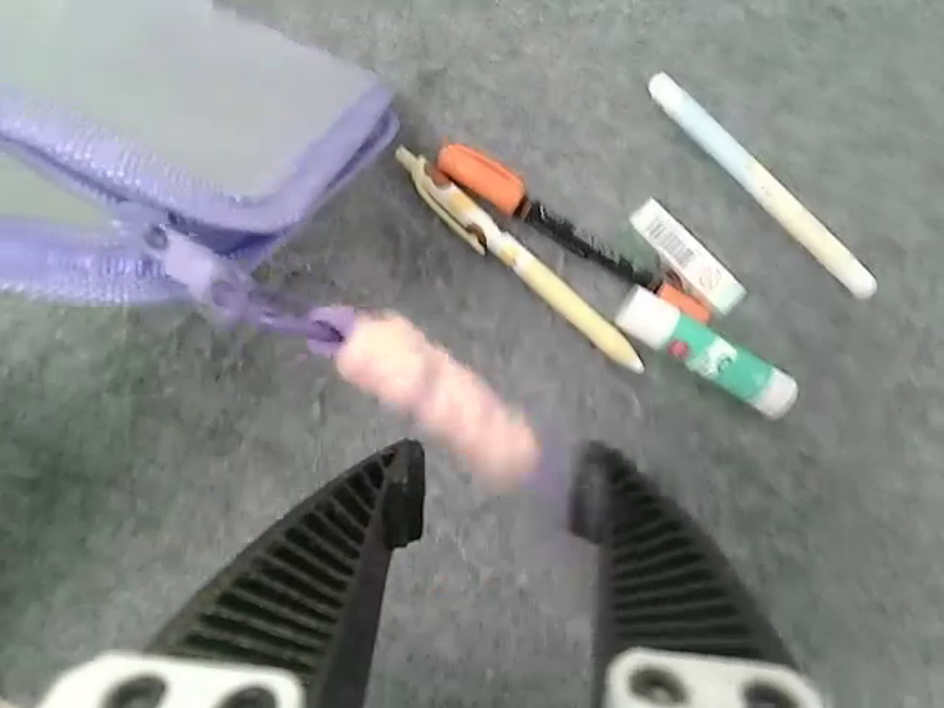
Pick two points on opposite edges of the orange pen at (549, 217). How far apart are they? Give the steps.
Actual size ≈ 13.9 cm
Edges: (443, 149), (707, 319)
Apparent size = √((707 − 443)² + (319 − 149)²) = 314 px
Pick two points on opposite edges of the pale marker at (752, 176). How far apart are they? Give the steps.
Actual size ≈ 14.4 cm
Edges: (650, 77), (872, 294)
Apparent size = √((872 − 650)² + (294 − 77)²) = 310 px
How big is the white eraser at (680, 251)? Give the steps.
Actual size ≈ 5.9 cm
Edges: (640, 208), (732, 305)
Apparent size = √((732 − 640)² + (305 − 208)²) = 134 px
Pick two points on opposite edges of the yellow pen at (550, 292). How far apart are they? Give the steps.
Actual size ≈ 14.6 cm
Edges: (395, 155), (640, 372)
Apparent size = √((640 − 395)² + (372 − 155)²) = 327 px
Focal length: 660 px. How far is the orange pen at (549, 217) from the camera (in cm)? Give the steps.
Distance from the camera = focal length × actual size / apparent size = 660 × 13.9 / 314 = 29.2 cm
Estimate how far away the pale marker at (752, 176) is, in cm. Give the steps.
Distance from the camera = focal length × actual size / apparent size = 660 × 14.4 / 310 = 30.7 cm
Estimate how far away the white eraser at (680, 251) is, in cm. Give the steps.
Distance from the camera = focal length × actual size / apparent size = 660 × 5.9 / 134 = 29.1 cm
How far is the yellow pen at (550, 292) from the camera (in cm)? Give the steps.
Distance from the camera = focal length × actual size / apparent size = 660 × 14.6 / 327 = 29.5 cm
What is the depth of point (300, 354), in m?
0.282
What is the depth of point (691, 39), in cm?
33.0
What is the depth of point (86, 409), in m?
0.269
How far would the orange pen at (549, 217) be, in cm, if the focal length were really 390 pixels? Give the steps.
Distance from the camera = focal length × actual size / apparent size = 390 × 13.9 / 314 = 17.3 cm
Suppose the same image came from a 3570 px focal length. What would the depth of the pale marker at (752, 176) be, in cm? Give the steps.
Distance from the camera = focal length × actual size / apparent size = 3570 × 14.4 / 310 = 165.8 cm
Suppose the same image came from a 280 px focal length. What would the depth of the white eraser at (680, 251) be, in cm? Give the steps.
Distance from the camera = focal length × actual size / apparent size = 280 × 5.9 / 134 = 12.3 cm
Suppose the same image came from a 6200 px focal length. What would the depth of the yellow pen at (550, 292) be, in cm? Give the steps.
Distance from the camera = focal length × actual size / apparent size = 6200 × 14.6 / 327 = 276.8 cm
